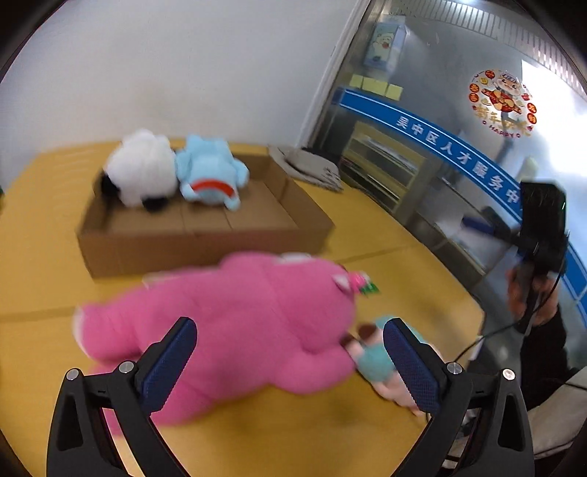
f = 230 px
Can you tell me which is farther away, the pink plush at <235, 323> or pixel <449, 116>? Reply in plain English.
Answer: Pixel <449, 116> is the more distant one.
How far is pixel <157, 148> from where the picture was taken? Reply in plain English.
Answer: It's about 0.356 m away.
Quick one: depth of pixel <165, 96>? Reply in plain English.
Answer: Around 0.629 m.
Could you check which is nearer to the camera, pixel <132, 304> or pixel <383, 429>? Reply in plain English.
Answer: Pixel <132, 304> is nearer the lens.
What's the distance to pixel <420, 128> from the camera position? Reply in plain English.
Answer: That's 0.701 m.
